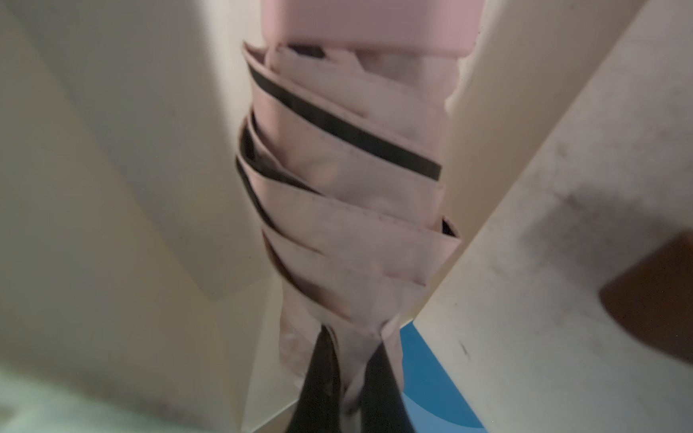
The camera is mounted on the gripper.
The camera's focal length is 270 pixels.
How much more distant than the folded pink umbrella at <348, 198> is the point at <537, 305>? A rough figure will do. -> Close to 35 millimeters.
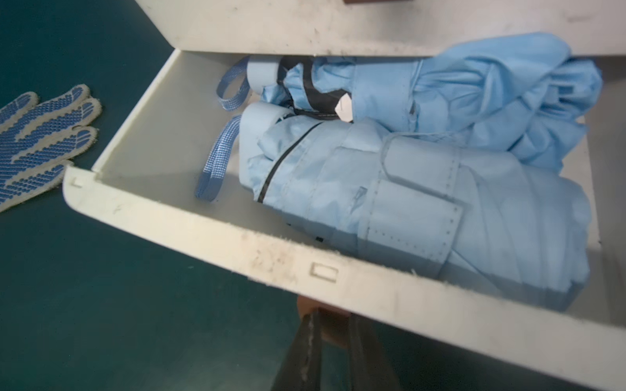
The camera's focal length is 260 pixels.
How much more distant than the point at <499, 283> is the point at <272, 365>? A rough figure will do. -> Close to 68 millimeters.
